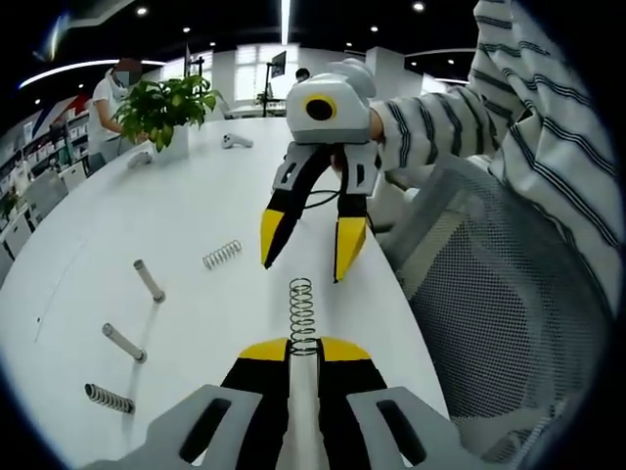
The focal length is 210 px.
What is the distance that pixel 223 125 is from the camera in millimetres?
1214

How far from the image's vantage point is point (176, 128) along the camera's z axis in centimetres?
50.4

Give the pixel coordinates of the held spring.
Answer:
[301,311]

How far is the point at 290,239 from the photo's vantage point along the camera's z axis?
29.0 cm

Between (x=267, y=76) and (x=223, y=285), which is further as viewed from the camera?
(x=267, y=76)

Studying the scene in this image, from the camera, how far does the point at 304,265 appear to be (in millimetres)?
252

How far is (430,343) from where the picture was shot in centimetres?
19.8

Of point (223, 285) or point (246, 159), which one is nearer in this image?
point (223, 285)

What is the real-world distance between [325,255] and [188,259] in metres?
0.18

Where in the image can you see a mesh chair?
[489, 295]

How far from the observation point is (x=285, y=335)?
0.18m

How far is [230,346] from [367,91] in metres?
0.27

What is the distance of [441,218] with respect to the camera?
0.23 metres

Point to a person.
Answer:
(109, 98)

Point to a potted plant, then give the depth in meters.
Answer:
[167,109], 0.420 meters

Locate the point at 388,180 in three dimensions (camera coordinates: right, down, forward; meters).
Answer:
(0.514, -0.393, 1.189)

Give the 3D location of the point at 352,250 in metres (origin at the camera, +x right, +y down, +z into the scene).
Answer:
(0.032, 0.005, 0.145)

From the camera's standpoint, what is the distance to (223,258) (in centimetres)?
24.9

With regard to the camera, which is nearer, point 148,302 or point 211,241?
point 148,302

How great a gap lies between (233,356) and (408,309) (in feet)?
0.63

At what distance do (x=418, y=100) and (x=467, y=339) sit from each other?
0.31m
